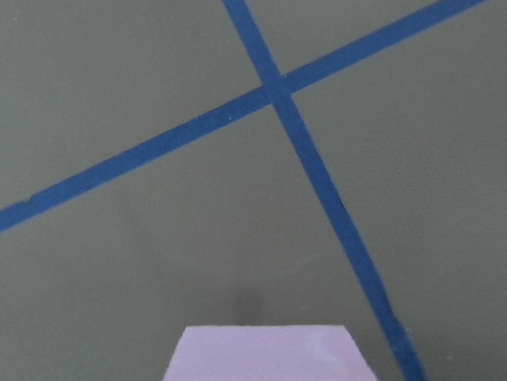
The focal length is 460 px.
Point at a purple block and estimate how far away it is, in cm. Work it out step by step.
Location: (307, 365)
Endpoints: (169, 365), (367, 365)
Apparent span = 367 - 169 = 198 px
Physical span ≈ 6.5 cm
Distance = focal length · physical span / apparent span = 460 · 6.5 / 198 = 15.1 cm
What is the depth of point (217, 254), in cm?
22.6
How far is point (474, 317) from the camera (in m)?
0.224
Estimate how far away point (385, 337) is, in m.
0.224
